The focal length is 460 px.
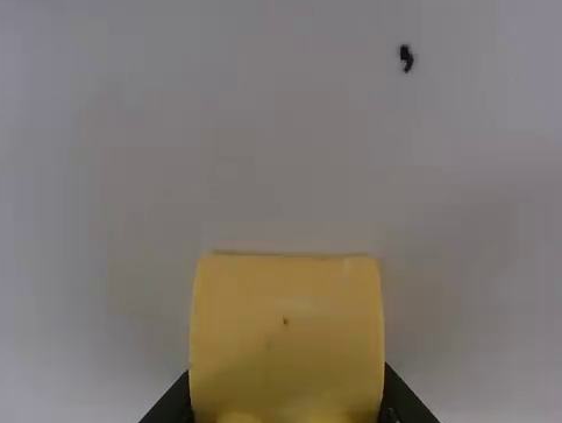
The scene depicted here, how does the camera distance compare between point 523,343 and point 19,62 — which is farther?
point 523,343

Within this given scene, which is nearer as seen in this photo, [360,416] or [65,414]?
[360,416]

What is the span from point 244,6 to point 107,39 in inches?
0.81

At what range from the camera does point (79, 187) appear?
0.258ft

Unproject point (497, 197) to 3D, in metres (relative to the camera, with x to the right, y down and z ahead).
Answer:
(0.037, -0.002, 0.078)

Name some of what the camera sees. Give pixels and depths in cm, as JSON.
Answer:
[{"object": "small yellow block", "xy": [286, 332], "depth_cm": 7.4}]

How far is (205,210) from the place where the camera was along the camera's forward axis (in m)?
0.080

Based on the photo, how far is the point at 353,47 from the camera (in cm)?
6.6

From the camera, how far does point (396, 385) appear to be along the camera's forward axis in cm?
7.9

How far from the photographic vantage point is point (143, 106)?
71 millimetres

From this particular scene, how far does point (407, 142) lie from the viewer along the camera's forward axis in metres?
0.073

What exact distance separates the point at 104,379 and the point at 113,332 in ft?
0.051

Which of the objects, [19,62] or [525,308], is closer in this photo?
[19,62]

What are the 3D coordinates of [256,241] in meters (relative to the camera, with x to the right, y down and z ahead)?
(-0.004, 0.006, 0.083)

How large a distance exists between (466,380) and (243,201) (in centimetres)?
6.6

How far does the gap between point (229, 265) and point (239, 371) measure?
0.018 meters

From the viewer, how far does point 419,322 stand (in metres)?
0.092

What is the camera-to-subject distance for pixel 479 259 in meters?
0.084
